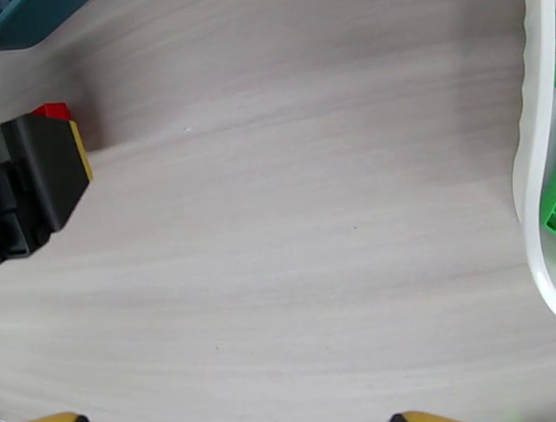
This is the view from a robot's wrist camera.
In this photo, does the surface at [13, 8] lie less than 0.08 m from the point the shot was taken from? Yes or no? No
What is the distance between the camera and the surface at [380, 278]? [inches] 8.1 in
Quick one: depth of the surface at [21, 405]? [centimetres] 34.3 cm
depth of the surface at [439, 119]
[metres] 0.183 m
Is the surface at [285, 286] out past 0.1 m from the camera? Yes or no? Yes
